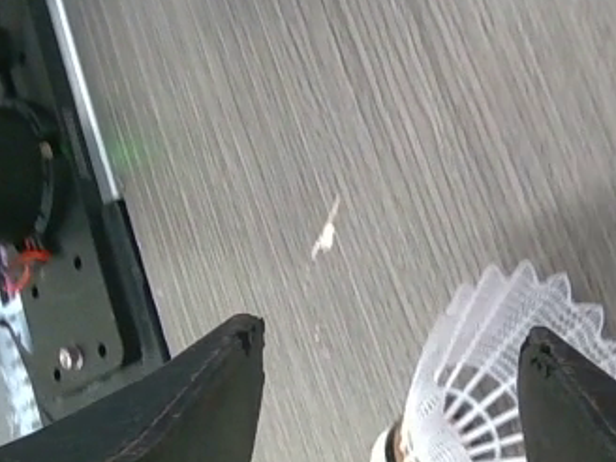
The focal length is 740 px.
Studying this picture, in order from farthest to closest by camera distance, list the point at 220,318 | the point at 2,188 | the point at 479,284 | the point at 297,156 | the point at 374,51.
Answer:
the point at 2,188 > the point at 220,318 > the point at 297,156 > the point at 374,51 > the point at 479,284

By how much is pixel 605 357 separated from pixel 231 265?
145mm

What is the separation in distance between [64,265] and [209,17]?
0.428 feet

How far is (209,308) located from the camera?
11.47 inches

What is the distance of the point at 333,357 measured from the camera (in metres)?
0.25

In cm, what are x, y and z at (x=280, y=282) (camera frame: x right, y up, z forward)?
(-0.9, -1.8, 26.5)

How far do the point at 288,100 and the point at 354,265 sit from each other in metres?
0.06

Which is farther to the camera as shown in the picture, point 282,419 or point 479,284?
point 282,419

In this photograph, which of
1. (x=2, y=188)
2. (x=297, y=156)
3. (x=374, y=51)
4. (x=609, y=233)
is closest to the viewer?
(x=609, y=233)

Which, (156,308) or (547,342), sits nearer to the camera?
(547,342)

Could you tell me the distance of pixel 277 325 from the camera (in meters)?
0.27

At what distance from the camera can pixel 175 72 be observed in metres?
0.30

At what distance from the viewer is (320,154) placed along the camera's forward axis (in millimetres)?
249

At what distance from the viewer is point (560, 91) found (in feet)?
0.62

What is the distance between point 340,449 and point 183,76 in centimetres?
15.4

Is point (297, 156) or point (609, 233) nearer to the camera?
point (609, 233)

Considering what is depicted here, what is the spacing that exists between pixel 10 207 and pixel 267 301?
0.12m

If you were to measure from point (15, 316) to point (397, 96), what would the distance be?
0.814 ft

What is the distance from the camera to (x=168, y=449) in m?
0.09

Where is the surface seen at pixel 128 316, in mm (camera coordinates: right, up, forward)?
(-74, -36, 320)

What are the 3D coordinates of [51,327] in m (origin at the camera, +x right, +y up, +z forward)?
(-0.115, -0.044, 0.350)

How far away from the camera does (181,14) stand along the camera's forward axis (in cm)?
29.3

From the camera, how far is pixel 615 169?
180 mm
